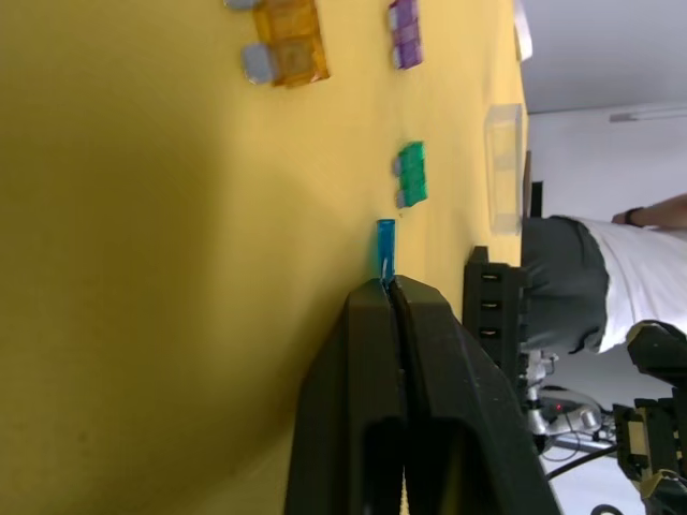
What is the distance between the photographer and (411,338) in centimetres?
6.9

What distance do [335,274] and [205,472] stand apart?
45 millimetres

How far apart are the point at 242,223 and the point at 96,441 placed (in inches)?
1.39

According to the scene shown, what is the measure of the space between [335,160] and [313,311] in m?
0.033

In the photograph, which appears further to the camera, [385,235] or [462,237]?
[462,237]

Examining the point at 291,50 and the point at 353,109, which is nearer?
the point at 291,50

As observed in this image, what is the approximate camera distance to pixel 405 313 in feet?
0.253

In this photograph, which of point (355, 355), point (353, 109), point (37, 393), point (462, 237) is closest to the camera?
point (37, 393)

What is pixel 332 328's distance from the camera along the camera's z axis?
87 millimetres

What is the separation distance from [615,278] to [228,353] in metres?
1.026

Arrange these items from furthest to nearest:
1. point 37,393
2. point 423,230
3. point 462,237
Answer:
point 462,237 → point 423,230 → point 37,393

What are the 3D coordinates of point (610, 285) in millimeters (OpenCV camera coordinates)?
(575, 60, 891)

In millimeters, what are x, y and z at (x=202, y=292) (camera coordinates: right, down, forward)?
(-20, 5, 61)

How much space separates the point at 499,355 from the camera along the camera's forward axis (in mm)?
218

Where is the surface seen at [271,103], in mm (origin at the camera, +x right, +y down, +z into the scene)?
(-12, -27, 74)

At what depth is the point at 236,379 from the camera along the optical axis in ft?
0.220

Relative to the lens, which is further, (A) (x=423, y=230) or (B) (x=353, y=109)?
(A) (x=423, y=230)

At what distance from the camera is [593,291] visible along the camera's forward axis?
2.906 feet

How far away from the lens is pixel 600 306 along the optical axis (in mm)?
886

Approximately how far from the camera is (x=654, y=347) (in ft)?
0.791

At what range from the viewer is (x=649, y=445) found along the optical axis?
0.233 meters
